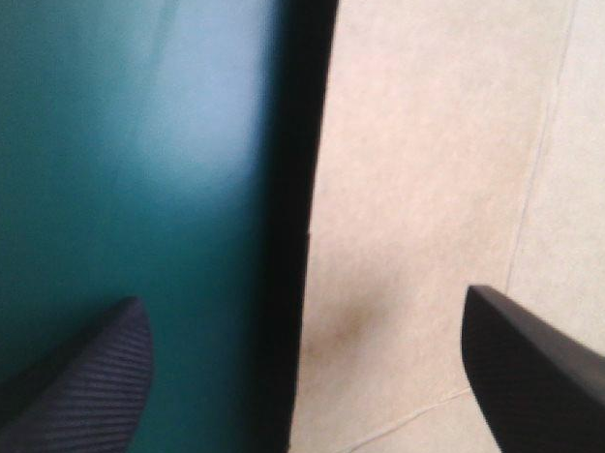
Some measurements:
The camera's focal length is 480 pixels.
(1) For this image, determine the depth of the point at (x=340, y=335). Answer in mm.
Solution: 133 mm
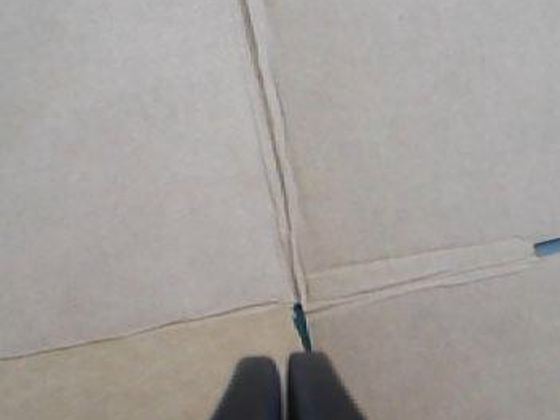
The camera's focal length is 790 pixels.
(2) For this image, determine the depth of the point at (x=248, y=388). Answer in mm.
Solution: 103 mm
